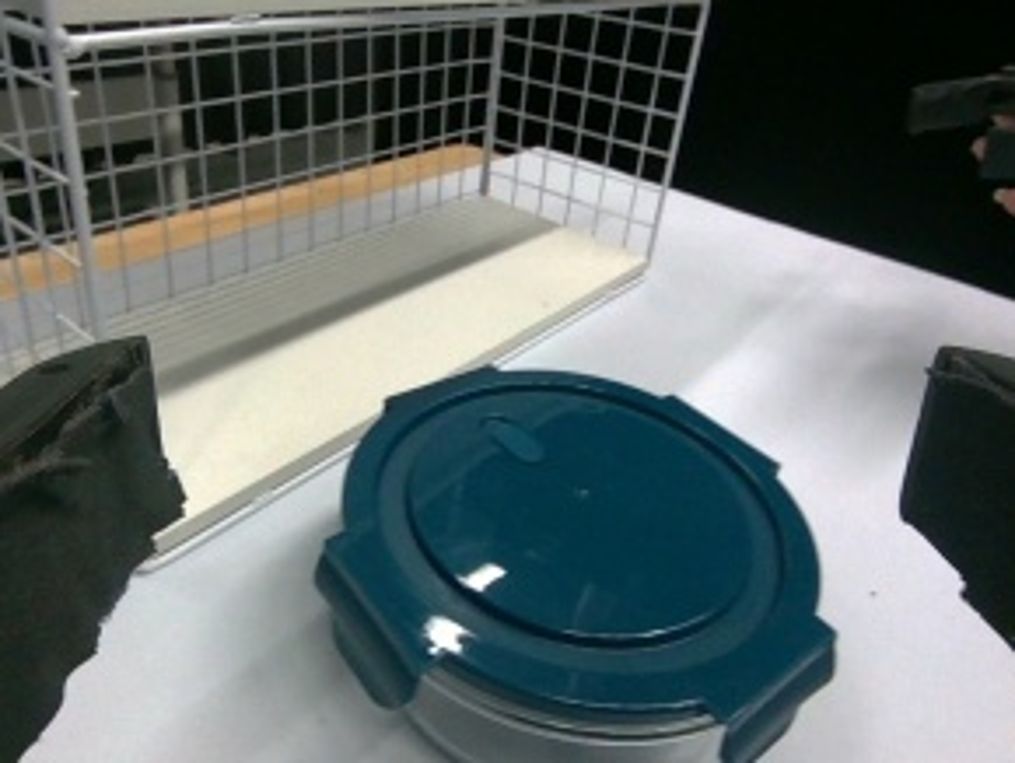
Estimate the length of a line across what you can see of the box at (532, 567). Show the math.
True span ≈ 14.6 cm
Edge pixels: (316, 567), (817, 567)
Apparent span = 817 - 316 = 501 px
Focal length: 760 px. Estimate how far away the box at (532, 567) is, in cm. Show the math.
Depth = focal length * true span / apparent span = 760 * 14.6 / 501 = 22.1 cm
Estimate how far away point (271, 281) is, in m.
0.458
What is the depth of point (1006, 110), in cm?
40.6
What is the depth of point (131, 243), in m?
0.489
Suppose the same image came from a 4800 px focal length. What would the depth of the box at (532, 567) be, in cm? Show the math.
Depth = focal length * true span / apparent span = 4800 * 14.6 / 501 = 139.9 cm
